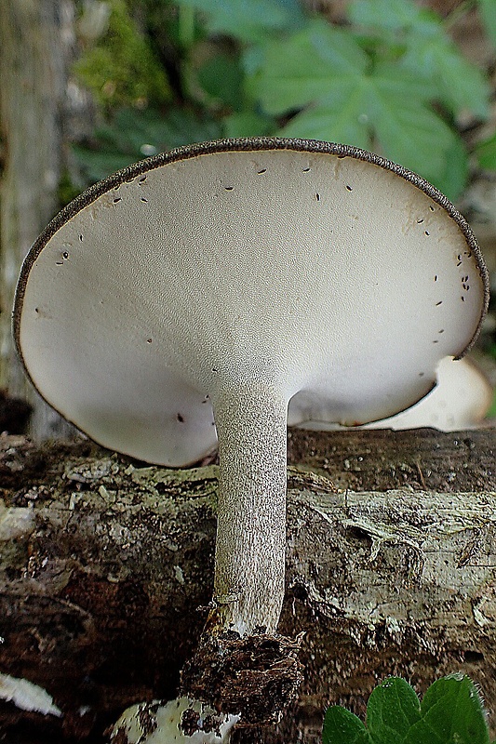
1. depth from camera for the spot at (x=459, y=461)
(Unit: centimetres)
14.8
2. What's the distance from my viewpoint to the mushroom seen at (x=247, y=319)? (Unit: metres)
0.138
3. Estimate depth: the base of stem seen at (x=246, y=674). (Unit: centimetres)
12.2
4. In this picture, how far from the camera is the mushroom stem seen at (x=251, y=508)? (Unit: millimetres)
133
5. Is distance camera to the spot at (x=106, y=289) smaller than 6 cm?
no
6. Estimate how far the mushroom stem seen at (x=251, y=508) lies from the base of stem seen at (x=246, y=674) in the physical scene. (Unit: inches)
1.0
